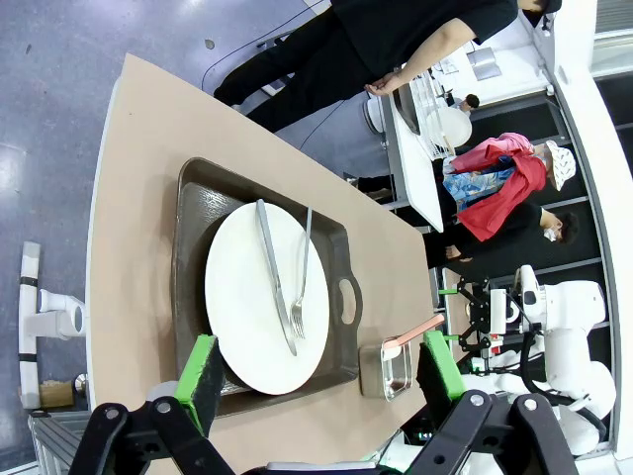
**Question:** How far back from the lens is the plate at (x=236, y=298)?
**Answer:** 41.9 centimeters

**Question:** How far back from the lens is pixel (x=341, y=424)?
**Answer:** 58.8 centimeters

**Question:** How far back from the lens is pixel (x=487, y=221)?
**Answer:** 184.8 centimeters

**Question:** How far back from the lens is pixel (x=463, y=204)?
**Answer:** 198.8 centimeters

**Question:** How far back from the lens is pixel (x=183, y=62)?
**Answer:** 159.2 centimeters

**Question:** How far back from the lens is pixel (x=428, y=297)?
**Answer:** 121.8 centimeters

